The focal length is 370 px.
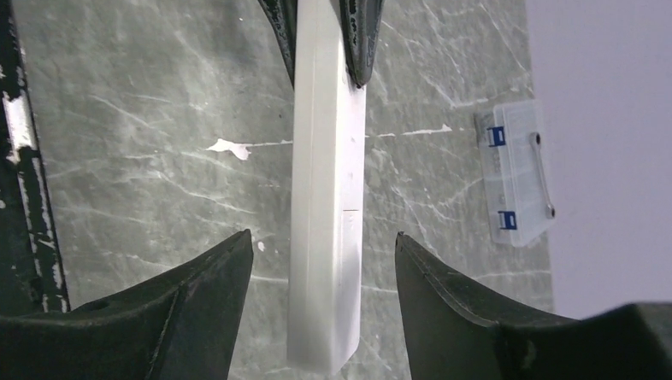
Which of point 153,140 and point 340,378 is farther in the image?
point 340,378

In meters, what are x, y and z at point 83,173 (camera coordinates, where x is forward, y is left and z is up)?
(0.232, 0.160, 0.010)

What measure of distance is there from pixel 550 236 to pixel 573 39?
33.9 centimetres

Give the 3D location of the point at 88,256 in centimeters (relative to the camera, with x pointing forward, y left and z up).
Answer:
(23.2, 15.7, -4.2)

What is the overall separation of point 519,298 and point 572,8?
1.572 feet

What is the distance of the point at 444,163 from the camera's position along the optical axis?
1.567 ft

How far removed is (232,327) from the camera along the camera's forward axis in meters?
0.119

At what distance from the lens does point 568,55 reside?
0.614 meters

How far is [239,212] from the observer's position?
298 millimetres

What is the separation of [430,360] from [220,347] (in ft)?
0.196

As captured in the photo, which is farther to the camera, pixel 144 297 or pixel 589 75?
pixel 589 75

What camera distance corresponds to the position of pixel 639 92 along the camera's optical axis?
549mm

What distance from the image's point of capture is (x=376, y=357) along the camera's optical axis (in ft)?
1.277

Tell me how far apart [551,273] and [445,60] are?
0.453m

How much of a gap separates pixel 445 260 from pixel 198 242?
1.040 ft

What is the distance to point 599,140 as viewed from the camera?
0.596m

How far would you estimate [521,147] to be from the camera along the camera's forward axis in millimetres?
524

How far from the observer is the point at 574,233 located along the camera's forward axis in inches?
25.40

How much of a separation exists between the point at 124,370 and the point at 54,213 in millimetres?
213

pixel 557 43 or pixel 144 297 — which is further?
pixel 557 43

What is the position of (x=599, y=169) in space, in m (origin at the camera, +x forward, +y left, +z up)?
(0.601, -0.431, 0.033)

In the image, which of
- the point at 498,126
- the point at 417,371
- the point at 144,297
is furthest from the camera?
the point at 498,126

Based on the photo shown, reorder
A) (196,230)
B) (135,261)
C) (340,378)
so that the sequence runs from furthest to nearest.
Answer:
(340,378), (196,230), (135,261)
